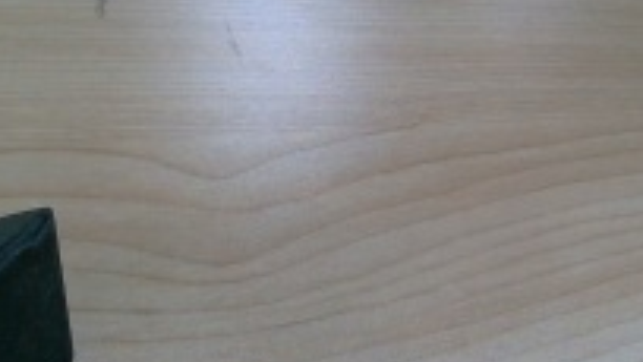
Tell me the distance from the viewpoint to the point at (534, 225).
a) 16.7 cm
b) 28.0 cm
a) 16.7 cm
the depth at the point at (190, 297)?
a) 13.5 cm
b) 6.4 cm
a) 13.5 cm
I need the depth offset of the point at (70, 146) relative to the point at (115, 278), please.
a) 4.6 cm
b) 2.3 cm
b) 2.3 cm
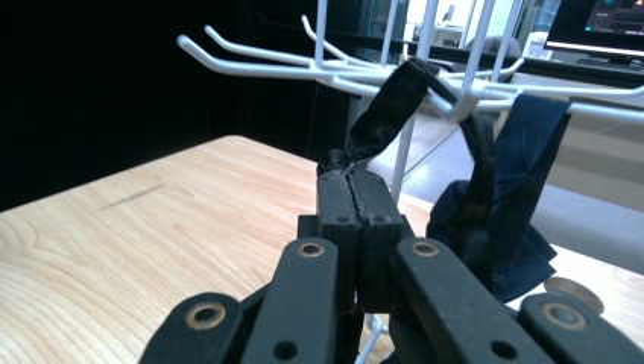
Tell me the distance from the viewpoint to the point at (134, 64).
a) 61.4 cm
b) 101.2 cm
b) 101.2 cm
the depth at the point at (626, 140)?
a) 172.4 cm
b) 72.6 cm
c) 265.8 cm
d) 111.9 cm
d) 111.9 cm
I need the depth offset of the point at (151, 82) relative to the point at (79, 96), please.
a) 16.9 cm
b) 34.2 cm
a) 16.9 cm
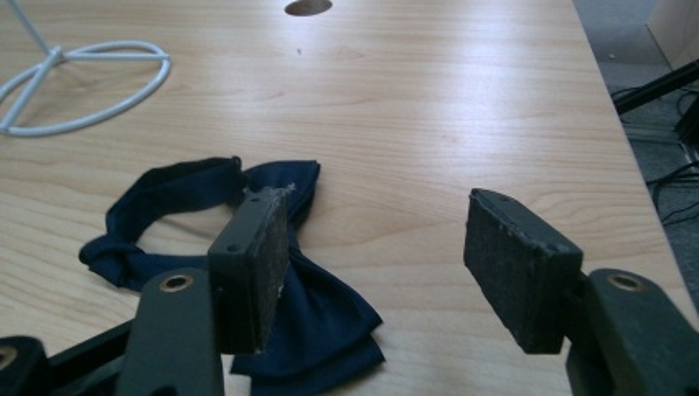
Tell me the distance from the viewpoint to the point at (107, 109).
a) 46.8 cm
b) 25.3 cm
b) 25.3 cm
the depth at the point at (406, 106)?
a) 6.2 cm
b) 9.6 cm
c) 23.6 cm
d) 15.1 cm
c) 23.6 cm
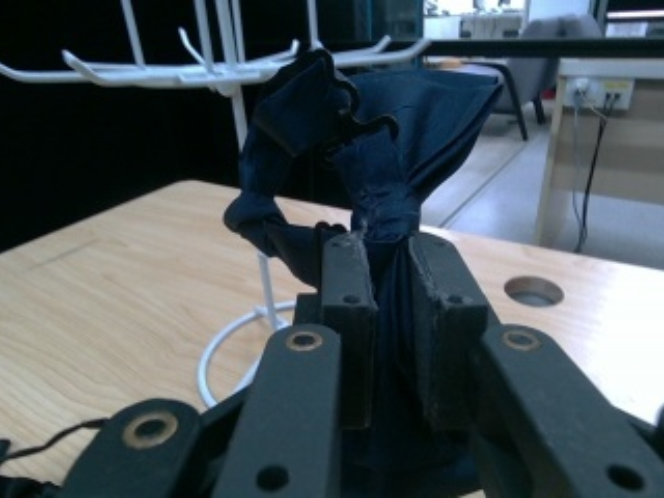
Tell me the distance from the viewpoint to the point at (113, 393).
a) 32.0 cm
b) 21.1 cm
a) 32.0 cm
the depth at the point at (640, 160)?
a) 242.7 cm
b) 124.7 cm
b) 124.7 cm
